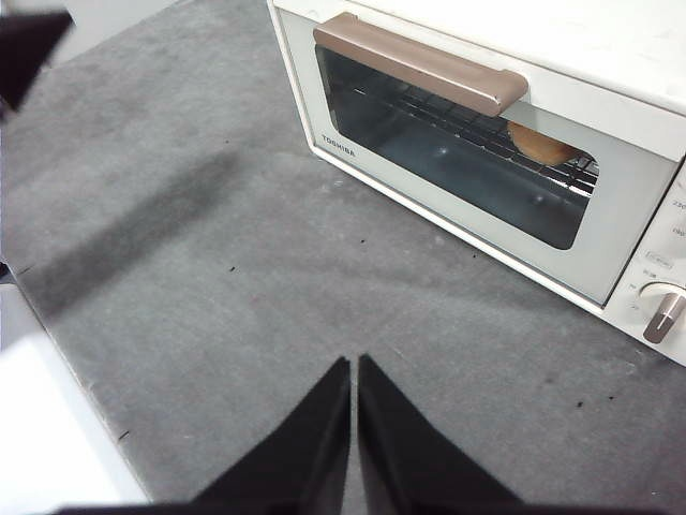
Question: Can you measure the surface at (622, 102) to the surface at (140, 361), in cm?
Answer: That's roughly 38.8cm.

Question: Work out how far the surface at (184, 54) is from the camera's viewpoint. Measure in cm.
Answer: Approximately 68.9cm.

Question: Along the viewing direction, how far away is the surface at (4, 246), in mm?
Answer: Depth: 514mm.

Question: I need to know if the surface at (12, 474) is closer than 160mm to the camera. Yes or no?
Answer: No.

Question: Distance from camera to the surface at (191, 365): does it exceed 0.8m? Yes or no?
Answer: No.

